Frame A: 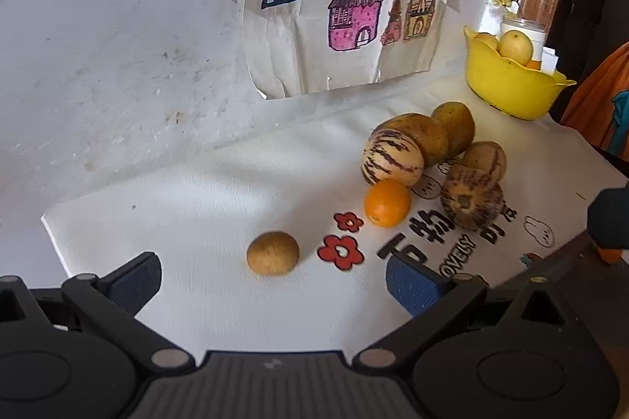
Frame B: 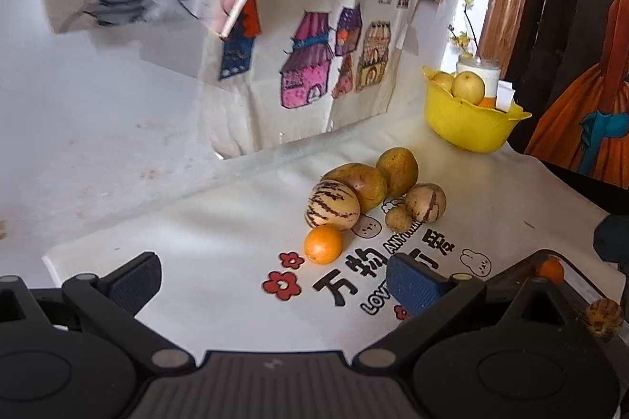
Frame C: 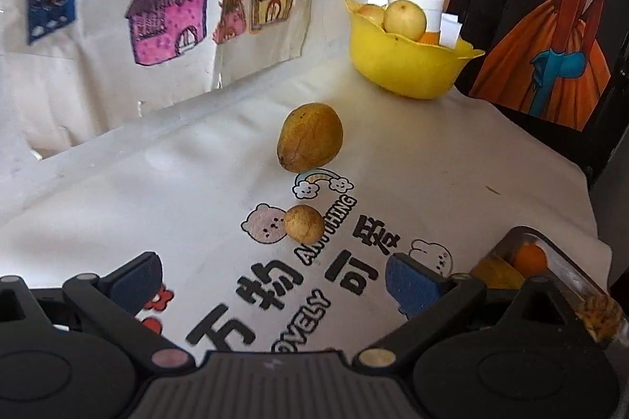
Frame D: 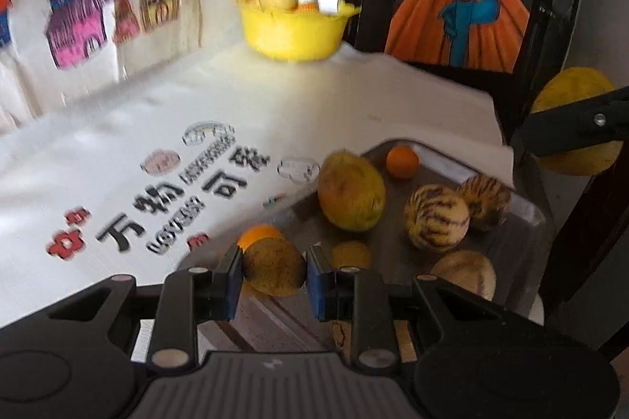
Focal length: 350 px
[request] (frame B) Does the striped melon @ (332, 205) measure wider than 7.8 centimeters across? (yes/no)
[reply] No
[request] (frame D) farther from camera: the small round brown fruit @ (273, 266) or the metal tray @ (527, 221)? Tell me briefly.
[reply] Looks like the metal tray.
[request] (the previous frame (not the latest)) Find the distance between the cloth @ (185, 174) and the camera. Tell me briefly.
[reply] Depth: 28.3 centimeters.
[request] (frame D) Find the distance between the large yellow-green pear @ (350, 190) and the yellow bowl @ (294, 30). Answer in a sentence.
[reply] It comes to 34.8 centimeters.
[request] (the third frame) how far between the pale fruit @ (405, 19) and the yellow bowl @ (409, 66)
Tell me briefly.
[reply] About 7.0 centimeters.
